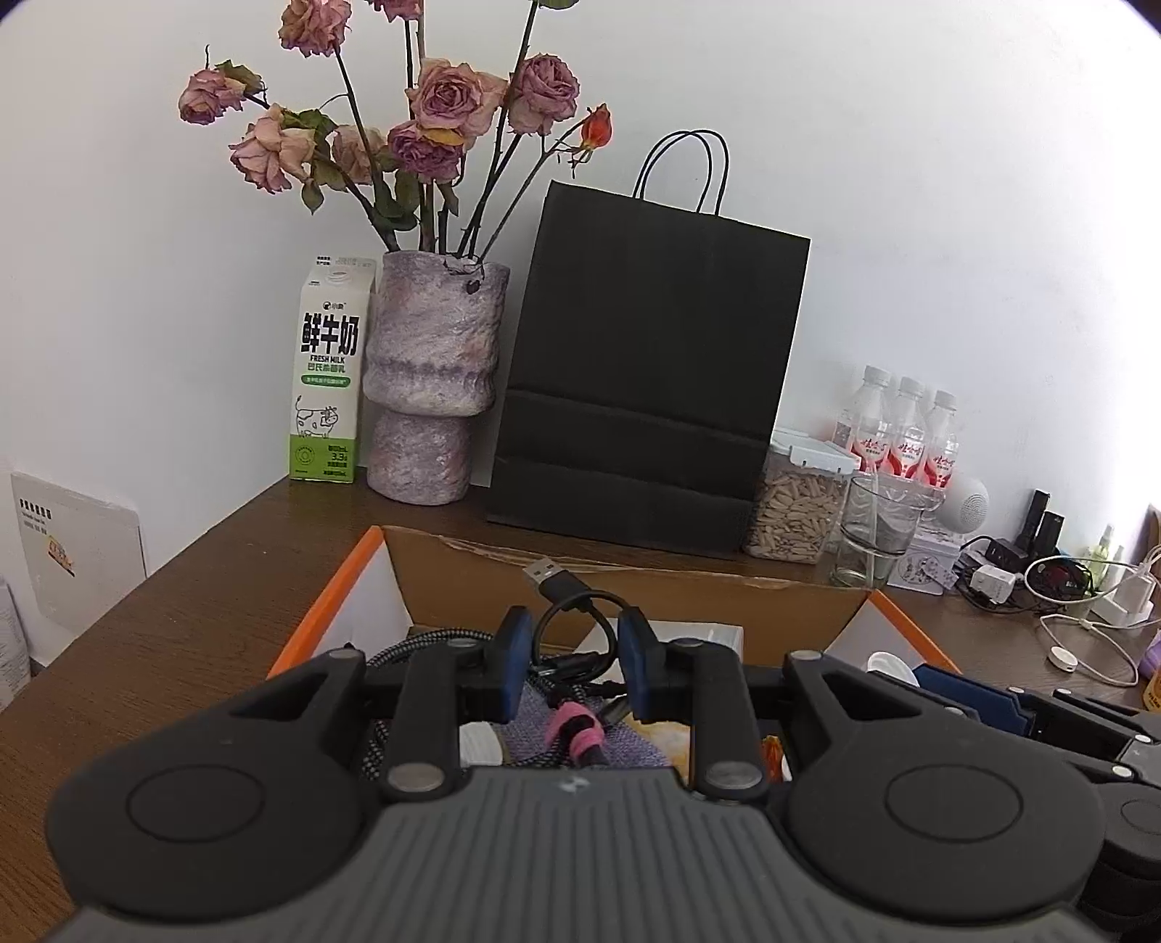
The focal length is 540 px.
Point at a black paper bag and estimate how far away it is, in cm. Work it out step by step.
Position in the image: (654, 335)
Edges: (514, 349), (777, 402)
Size in pixels = √((777 − 514)² + (402 − 349)²) = 268 px
Actual size ≈ 24.9 cm
Distance = focal length × actual size ÷ size in pixels = 540 × 24.9 ÷ 268 = 50.2 cm
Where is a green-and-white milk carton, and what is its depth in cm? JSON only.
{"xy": [340, 286], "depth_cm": 47.5}
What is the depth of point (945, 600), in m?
0.513
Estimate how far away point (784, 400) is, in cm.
60.7
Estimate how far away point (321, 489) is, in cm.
51.0
